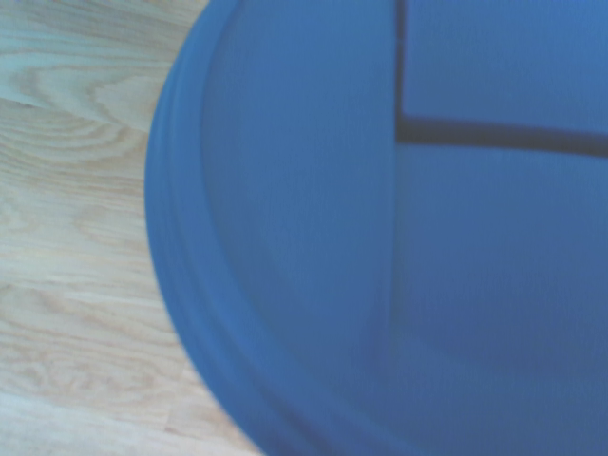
Please report the distance between the lens and the spot at pixel (21, 57). Report lengths in inches.
=> 13.6
The spot at pixel (4, 149) and the spot at pixel (98, 408): which of them is farther from the lens?
=> spot at pixel (4, 149)
What's the 3D distance the spot at pixel (4, 149) to the spot at pixel (148, 382) in inches?
=> 6.1
What depth would a depth sensor at the camera report for the spot at pixel (68, 90) in inches?
=> 13.4
What depth would a depth sensor at the camera report for the spot at pixel (148, 382) in inches?
=> 11.3
